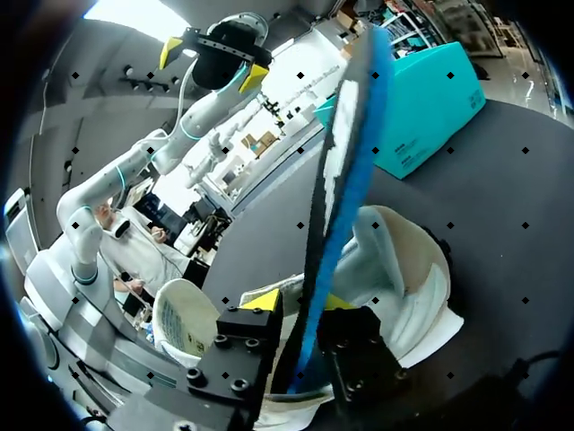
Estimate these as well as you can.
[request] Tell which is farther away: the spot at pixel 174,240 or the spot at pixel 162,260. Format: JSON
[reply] {"value": "spot at pixel 174,240"}
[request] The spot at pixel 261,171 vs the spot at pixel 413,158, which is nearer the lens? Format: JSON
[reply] {"value": "spot at pixel 413,158"}
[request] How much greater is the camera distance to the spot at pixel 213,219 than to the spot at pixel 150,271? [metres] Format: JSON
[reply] {"value_m": 1.2}
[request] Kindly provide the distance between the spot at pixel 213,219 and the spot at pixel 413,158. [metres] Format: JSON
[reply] {"value_m": 2.2}
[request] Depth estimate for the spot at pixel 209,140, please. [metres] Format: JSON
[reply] {"value_m": 1.2}
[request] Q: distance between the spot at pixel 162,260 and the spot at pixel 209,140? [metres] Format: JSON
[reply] {"value_m": 0.9}
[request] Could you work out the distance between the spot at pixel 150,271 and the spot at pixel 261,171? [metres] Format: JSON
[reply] {"value_m": 1.1}
